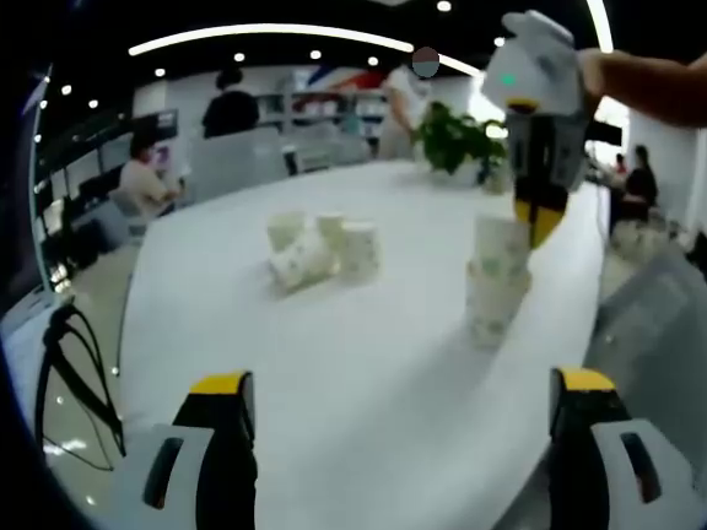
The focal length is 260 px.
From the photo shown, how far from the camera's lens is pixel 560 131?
0.14 m

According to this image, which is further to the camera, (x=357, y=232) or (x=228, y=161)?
(x=228, y=161)

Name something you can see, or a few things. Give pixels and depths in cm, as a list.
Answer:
- potted plant (458, 138): 72.9 cm
- top cup (501, 242): 20.7 cm
- white table (378, 366): 25.9 cm

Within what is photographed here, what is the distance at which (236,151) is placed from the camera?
1.00 m

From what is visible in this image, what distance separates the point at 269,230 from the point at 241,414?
1.158 feet

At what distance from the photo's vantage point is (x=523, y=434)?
160 mm

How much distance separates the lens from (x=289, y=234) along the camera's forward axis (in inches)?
15.82

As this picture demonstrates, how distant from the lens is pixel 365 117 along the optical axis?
188.13 inches

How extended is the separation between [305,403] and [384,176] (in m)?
1.01

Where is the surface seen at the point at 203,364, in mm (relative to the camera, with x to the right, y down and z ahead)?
(-187, 119, 263)

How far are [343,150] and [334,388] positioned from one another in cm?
307.6

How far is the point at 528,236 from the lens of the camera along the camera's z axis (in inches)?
7.82

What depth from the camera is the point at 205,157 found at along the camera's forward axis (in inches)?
36.39

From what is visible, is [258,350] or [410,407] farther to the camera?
[258,350]

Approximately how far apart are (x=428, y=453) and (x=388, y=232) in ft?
1.45

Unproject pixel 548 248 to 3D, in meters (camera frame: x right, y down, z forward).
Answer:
(0.412, -0.035, 0.446)

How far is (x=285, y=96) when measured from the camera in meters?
4.28

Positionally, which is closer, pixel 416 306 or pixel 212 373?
pixel 212 373
